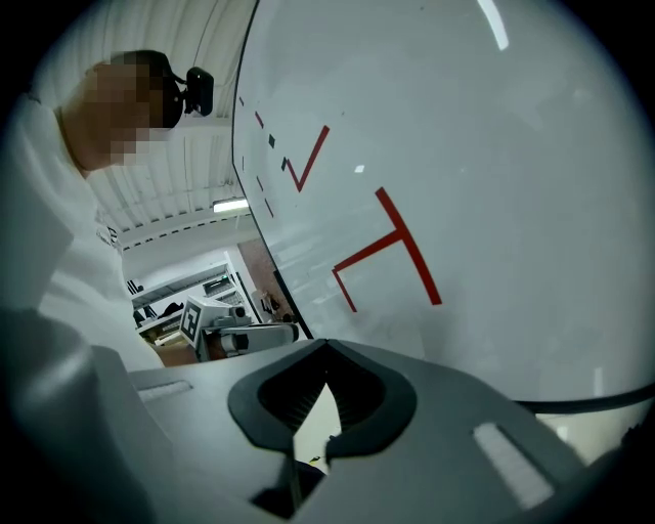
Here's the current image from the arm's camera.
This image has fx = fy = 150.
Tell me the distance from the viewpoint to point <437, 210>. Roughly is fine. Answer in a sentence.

From the lens, point <437, 210> is about 101 millimetres away.

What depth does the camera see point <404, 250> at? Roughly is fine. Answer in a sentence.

Point <404, 250> sits 138 millimetres from the camera.

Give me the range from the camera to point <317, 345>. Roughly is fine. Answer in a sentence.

The distance between the lens and point <317, 345> is 100 millimetres.

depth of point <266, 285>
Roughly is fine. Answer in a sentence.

By my estimate, point <266, 285> is 4785 millimetres from the camera.

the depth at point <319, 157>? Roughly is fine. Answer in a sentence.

Seen from the camera, point <319, 157> lies at a depth of 174 millimetres.

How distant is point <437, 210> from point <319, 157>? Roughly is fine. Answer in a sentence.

Point <437, 210> lies at a distance from point <319, 157> of about 152 millimetres.

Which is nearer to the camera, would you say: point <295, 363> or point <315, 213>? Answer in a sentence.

Of point <295, 363> and point <315, 213>, the lower depth value goes to point <295, 363>.

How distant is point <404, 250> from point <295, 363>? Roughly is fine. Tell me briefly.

Straight-line distance, point <295, 363> to point <404, 250>: 129 millimetres.

